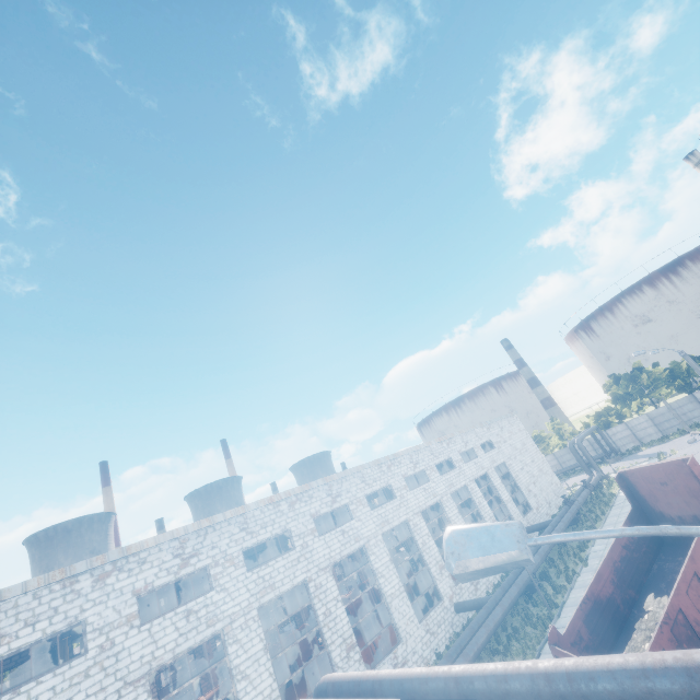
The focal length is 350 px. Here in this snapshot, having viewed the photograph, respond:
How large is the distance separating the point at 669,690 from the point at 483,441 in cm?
3480

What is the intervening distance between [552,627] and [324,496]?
13175 millimetres

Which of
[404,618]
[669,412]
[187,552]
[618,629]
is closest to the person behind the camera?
[618,629]

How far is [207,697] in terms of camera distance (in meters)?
23.8

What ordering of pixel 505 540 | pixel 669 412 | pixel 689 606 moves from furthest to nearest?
pixel 669 412, pixel 689 606, pixel 505 540

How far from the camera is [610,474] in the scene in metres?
43.2

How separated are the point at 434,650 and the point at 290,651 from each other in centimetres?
1392

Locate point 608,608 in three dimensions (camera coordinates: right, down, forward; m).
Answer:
(8.52, 8.52, 11.52)

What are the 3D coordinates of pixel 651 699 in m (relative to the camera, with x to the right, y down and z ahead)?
(3.96, 4.59, 4.60)

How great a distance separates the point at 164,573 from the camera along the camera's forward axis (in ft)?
48.3

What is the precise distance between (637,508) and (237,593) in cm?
1689

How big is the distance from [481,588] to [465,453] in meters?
17.6

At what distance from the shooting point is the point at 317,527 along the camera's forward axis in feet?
132

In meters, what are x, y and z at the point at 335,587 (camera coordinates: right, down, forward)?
(-0.79, 12.72, 18.72)

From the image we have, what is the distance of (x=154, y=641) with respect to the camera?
13367 millimetres

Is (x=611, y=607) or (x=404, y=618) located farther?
(x=404, y=618)

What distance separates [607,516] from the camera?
29.2m

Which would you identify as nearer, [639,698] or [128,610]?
[639,698]

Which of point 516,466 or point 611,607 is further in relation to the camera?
point 516,466

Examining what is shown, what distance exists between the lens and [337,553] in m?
19.9

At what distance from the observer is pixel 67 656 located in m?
12.6

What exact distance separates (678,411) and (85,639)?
214ft

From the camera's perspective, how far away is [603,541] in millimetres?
24641
